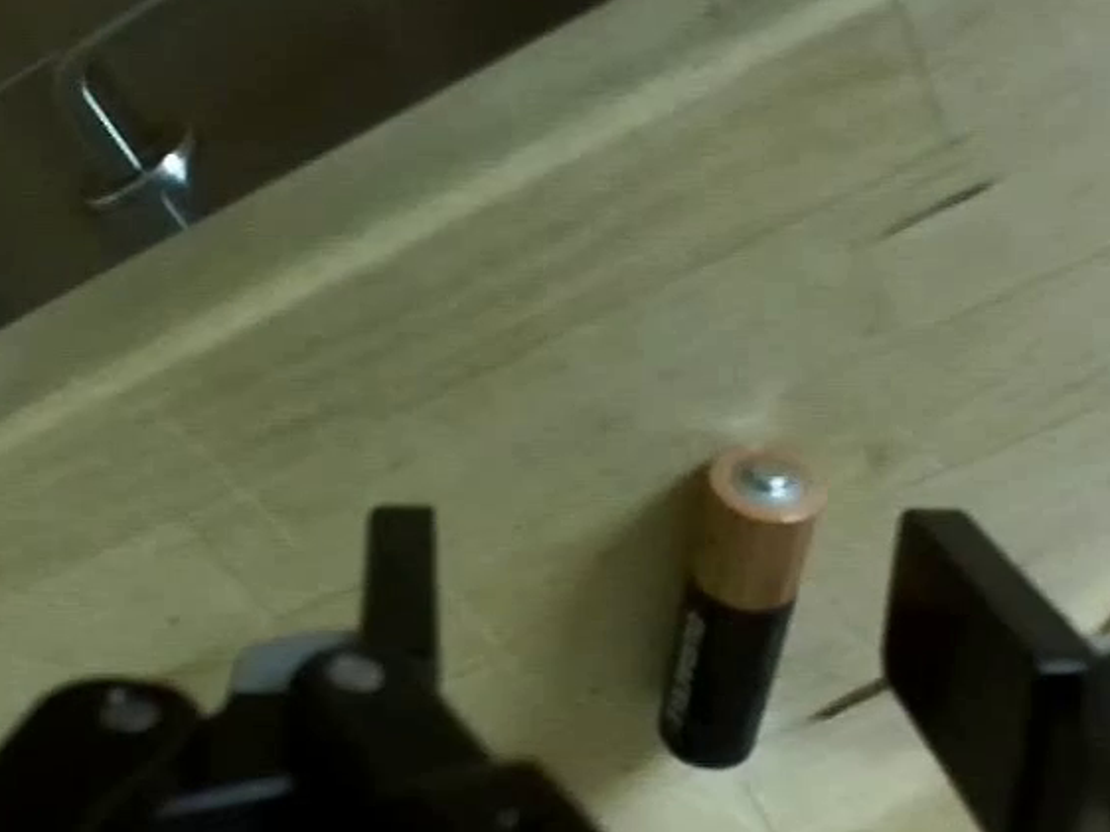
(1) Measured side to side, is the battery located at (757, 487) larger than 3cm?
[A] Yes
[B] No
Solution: B
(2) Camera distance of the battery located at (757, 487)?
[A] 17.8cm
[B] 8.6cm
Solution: A
